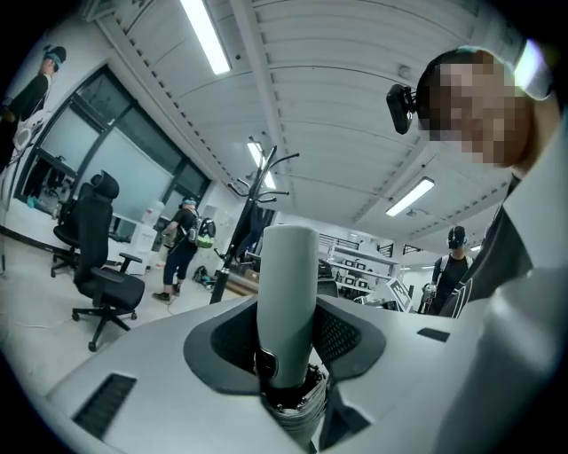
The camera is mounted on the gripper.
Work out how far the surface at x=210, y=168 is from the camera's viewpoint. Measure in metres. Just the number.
2.927

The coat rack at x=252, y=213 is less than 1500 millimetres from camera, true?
yes

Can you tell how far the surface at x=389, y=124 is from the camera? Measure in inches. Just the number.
42.7

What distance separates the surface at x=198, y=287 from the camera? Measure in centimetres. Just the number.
242.8

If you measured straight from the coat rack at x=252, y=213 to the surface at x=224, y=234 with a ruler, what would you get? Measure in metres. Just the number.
3.280

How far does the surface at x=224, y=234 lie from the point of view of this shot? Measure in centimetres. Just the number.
354.4

